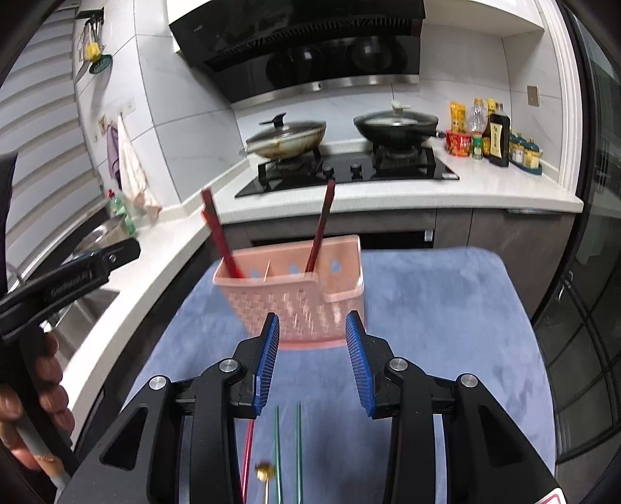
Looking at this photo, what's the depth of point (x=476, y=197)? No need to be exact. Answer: Approx. 0.54 m.
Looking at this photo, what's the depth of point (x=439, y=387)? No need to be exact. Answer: Approx. 0.07 m.
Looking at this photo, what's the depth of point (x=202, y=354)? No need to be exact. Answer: Approx. 0.37 m.
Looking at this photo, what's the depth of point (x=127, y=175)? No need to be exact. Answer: Approx. 0.63 m.
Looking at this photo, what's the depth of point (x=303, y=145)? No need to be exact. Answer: Approx. 0.79 m.
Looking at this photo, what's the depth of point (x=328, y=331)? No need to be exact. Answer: Approx. 0.33 m.
